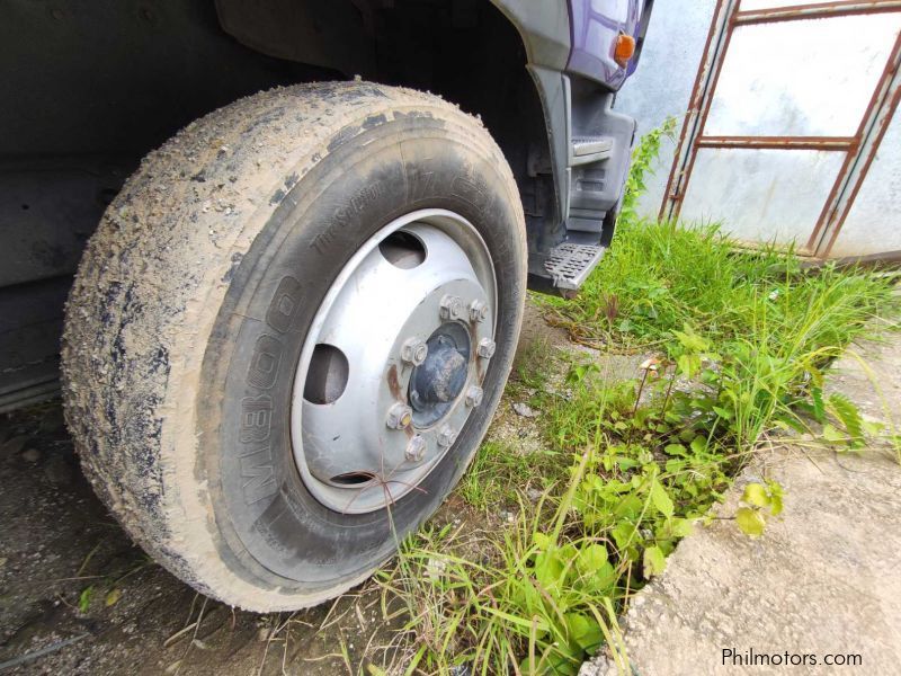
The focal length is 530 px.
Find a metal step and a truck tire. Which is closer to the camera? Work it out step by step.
Metal step: at (572, 264), depth ≈ 160.0 cm
Truck tire: at (296, 335), depth ≈ 75.3 cm
Comparison: 75.3 < 160.0
Closer to the camera: truck tire
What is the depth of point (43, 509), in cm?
119.7
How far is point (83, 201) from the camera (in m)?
0.966
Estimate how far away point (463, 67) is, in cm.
132.0
